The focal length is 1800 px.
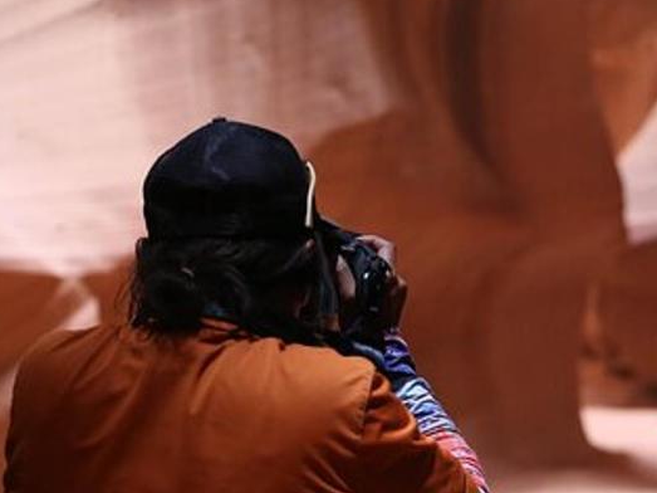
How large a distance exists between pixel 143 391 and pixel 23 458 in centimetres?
20

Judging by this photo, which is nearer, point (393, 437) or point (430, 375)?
point (393, 437)

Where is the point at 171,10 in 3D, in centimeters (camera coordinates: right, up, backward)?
(-60, 90, -697)

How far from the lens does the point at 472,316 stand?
9.01 metres

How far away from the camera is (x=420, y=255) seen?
27.0 feet

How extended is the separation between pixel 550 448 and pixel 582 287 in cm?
89

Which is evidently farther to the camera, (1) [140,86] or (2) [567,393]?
(2) [567,393]

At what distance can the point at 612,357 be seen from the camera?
12.7 metres

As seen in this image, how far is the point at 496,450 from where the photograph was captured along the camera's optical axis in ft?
29.2

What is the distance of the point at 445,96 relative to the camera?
26.7ft

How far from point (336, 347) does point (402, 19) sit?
548cm

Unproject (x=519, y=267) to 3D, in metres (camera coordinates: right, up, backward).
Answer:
(0.96, -0.10, -8.99)

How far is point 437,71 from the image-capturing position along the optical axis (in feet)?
26.5

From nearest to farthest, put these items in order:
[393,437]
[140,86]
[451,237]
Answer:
[393,437] < [140,86] < [451,237]

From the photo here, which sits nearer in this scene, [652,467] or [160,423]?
[160,423]

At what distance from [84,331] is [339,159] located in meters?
4.90

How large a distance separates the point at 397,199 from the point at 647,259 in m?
4.57

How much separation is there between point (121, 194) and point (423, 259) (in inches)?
78.4

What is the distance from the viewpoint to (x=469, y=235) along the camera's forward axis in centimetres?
827

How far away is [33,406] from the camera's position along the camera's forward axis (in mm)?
2393

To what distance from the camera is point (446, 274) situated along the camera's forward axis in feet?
28.3

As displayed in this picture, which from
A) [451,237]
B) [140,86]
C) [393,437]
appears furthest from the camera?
[451,237]

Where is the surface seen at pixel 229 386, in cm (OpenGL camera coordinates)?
(-12, -18, -229)
